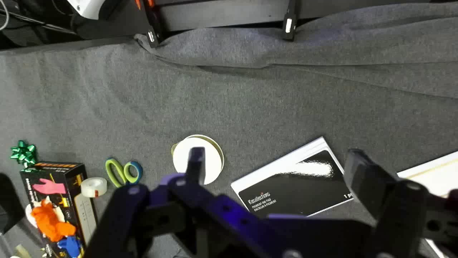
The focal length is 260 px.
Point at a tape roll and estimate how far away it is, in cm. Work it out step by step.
Position in the image: (94, 184)
Edges: (93, 177), (93, 197)
Size in the image = 197 - 177 = 20 px
Physical size ≈ 4.4 cm
Distance = focal length · physical size / size in the image = 260 · 4.4 / 20 = 57.2 cm
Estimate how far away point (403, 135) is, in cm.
42.3
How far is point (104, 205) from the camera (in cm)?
64.0
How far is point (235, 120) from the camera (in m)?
0.488
